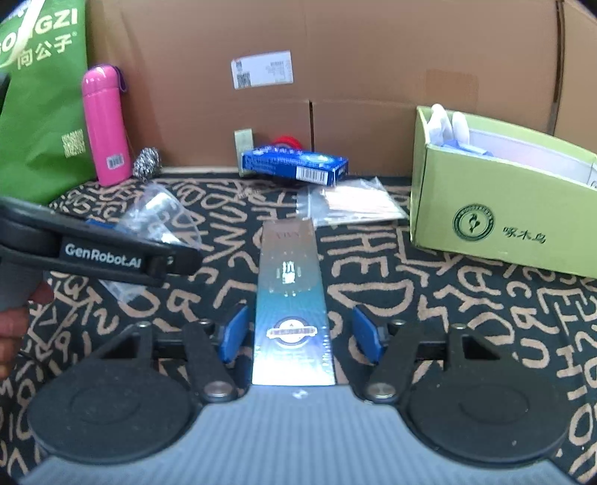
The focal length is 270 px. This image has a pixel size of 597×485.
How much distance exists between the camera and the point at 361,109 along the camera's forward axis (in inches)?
11.92

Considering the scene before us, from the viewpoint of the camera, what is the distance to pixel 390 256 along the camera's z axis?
0.209m

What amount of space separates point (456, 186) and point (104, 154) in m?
0.457

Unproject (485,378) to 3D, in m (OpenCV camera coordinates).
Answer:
(0.046, 0.034, 0.050)

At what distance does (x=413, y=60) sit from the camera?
0.250 meters

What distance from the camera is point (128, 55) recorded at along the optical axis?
0.969 ft

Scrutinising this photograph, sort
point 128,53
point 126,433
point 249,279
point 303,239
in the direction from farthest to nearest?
1. point 128,53
2. point 249,279
3. point 303,239
4. point 126,433

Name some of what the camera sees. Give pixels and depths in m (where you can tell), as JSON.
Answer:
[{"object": "steel scourer", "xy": [147, 160], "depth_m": 0.355}, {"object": "pink bottle", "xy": [105, 123], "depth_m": 0.313}, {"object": "red roll", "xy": [287, 142], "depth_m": 0.341}, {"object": "green bag", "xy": [37, 112]}, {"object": "small pale box", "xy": [243, 144], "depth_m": 0.331}, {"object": "long blue-and-silver box", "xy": [293, 299], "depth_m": 0.128}]

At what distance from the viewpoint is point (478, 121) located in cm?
25.6

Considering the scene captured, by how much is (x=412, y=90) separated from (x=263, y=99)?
0.607ft

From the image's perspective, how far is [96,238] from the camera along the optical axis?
0.086 metres

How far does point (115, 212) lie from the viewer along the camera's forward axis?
0.286 metres

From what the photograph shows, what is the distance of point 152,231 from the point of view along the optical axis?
6.39 inches

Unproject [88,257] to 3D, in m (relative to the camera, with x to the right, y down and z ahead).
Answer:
(-0.084, 0.007, 0.085)

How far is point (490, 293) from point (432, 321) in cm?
6.3

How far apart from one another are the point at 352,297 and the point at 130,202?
0.296 metres

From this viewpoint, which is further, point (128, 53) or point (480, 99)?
point (128, 53)

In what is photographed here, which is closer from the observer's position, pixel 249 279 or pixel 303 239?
pixel 303 239
